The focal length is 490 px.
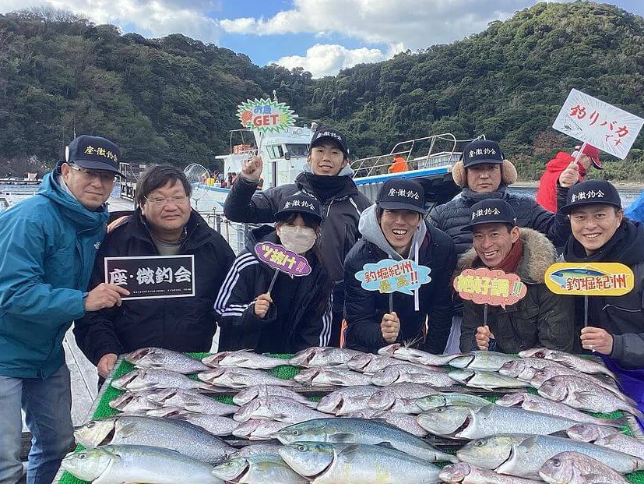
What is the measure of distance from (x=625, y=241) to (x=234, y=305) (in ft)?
7.94

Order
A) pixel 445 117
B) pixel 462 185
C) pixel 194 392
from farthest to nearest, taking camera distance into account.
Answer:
pixel 445 117 > pixel 462 185 > pixel 194 392

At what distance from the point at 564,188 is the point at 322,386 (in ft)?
9.05

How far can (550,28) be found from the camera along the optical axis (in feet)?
232

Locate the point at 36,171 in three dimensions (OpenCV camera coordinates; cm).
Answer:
(-3909, -966, 7097)

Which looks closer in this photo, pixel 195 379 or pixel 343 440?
pixel 343 440

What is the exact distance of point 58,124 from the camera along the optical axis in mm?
72161

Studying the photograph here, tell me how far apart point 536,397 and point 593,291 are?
30.1 inches

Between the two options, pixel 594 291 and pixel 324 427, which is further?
pixel 594 291

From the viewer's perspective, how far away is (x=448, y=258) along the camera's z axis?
344 cm

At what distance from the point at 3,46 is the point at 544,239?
3601 inches

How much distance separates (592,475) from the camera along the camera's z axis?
1.72 metres

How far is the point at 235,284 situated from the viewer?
3222 mm

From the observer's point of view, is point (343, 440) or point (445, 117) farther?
point (445, 117)

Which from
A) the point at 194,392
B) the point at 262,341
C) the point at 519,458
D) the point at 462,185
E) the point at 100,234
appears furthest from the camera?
the point at 462,185

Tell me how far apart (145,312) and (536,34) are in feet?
265

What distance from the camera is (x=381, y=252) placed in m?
3.39

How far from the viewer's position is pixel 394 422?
2.17 m

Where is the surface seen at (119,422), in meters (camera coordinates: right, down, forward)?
(-0.85, 0.77, 2.11)

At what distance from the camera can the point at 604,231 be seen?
2.80m

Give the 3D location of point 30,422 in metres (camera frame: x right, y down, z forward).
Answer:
(-1.73, 1.08, 3.01)

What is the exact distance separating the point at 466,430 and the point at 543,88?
69079 mm

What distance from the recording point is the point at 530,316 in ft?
10.3
